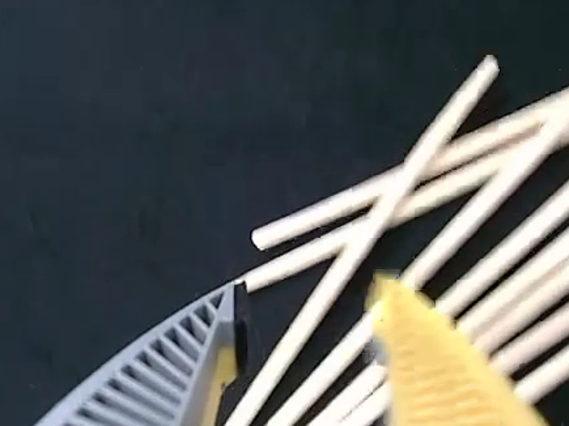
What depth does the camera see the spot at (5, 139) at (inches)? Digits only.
9.2
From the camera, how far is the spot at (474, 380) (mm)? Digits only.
97
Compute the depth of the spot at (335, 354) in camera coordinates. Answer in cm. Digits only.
17.2
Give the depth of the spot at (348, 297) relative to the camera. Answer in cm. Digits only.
17.8
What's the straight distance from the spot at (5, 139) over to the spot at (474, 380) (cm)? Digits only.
20.5
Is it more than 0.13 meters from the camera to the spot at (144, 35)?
Yep
